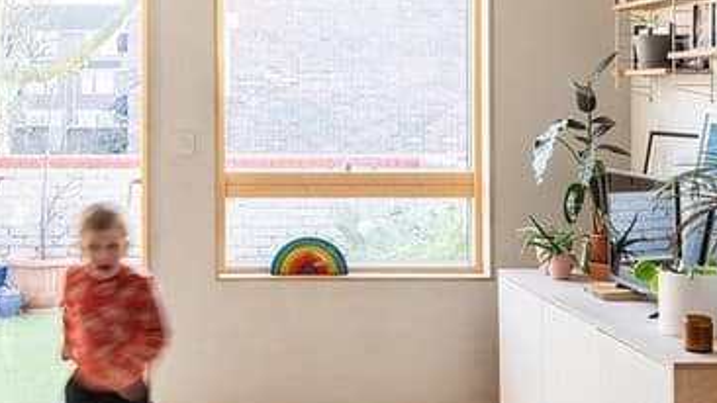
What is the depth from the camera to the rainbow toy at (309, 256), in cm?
581.6
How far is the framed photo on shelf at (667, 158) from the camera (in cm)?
512.5
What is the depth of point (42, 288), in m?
5.984
